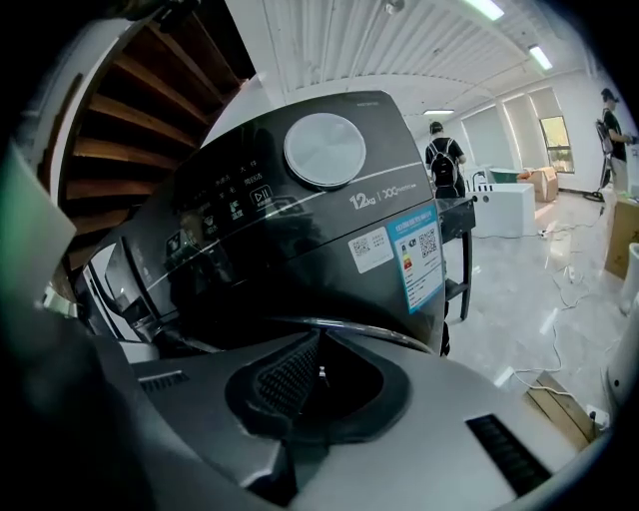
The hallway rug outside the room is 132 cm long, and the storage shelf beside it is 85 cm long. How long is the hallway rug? 132 cm
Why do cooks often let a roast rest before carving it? Resting helps the meat hold on to its juices when it is cut.
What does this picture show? A wide-angle view of a dark appliance with a dial and stickers on its front, in a bright room with a shiny floor and wooden stairs on the left.
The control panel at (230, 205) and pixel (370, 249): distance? 0.13 m
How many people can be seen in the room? Two
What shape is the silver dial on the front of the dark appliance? Round, like a disc
